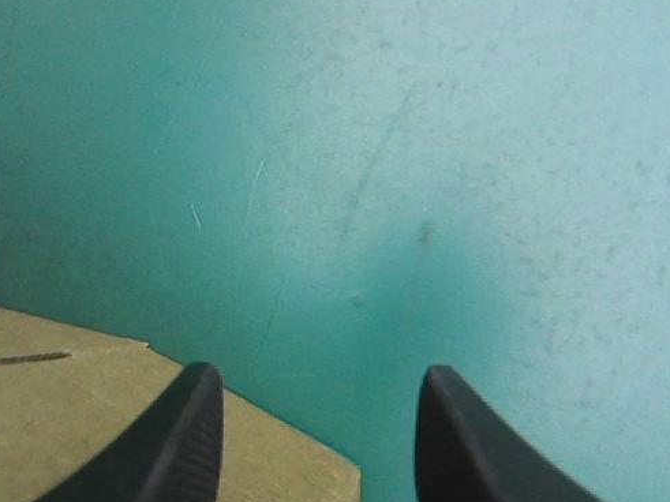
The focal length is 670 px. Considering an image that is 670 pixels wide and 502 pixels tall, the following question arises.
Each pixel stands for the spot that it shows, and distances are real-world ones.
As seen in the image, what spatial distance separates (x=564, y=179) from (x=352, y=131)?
8.2 centimetres

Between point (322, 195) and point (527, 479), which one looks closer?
point (527, 479)

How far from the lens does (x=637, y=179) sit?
252 mm

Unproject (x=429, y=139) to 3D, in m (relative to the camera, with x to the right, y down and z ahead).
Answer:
(0.036, -0.043, 0.261)

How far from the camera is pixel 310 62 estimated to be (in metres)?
0.27

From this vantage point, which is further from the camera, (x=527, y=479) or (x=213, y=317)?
(x=213, y=317)

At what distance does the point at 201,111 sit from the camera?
274mm

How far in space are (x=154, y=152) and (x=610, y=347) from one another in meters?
0.19

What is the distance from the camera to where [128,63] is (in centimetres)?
27.7

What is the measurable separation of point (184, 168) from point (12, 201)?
7.9cm

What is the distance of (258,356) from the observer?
0.906 feet

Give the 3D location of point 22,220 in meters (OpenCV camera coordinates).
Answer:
(-0.135, -0.013, 0.288)

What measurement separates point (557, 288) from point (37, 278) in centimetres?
21.4

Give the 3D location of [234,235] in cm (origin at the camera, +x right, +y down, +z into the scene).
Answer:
(-4.1, -0.6, 27.5)

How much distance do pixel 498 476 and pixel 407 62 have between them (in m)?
0.20

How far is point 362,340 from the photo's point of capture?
0.27m

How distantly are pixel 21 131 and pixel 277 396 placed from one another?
157 mm

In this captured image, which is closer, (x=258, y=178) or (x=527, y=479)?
(x=527, y=479)

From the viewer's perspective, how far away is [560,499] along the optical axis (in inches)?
3.15

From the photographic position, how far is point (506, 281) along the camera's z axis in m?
0.26

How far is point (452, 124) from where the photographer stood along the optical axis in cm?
26.0
